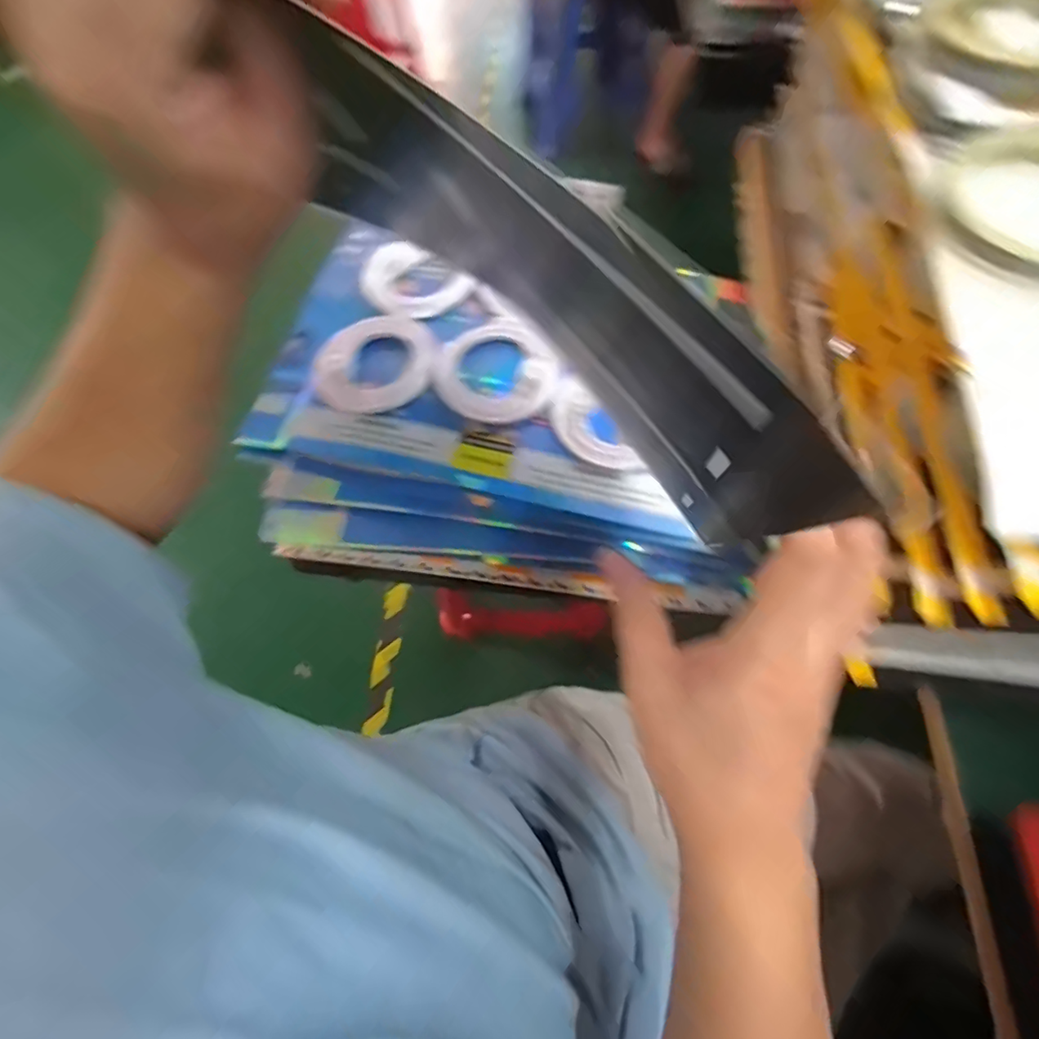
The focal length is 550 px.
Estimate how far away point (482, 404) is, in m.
0.593
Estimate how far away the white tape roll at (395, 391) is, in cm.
61.4
